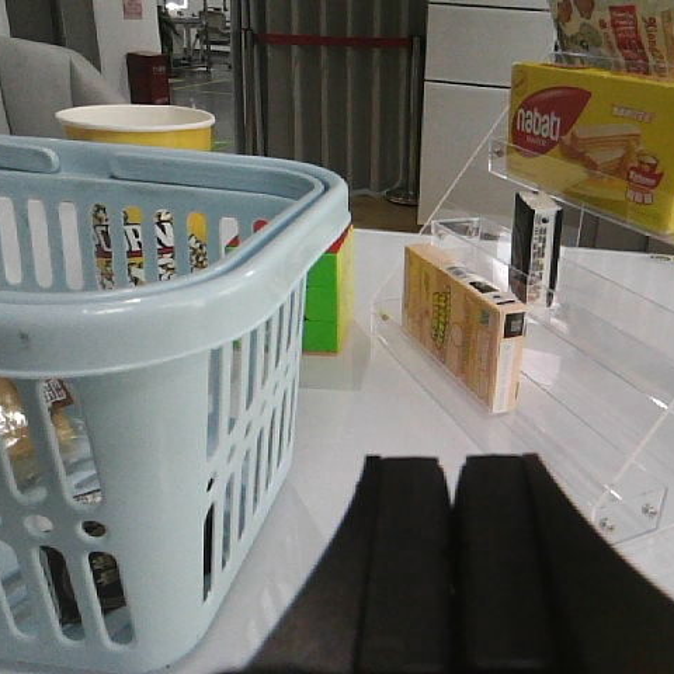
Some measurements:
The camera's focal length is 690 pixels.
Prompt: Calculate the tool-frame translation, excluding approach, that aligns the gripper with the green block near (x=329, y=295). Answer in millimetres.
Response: left by 95 millimetres; down by 105 millimetres

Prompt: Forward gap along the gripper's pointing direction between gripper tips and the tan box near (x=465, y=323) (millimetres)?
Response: roughly 377 millimetres

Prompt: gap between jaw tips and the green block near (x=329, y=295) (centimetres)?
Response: roughly 45.0 centimetres

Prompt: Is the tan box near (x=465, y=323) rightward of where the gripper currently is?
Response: yes

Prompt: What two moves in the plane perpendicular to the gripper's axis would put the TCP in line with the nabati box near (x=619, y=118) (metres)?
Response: right by 0.115 metres; up by 0.034 metres

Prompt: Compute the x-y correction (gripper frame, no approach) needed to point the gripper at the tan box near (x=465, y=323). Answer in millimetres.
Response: right by 13 millimetres; down by 109 millimetres

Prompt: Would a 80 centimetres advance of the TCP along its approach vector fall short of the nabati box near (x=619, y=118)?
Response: no

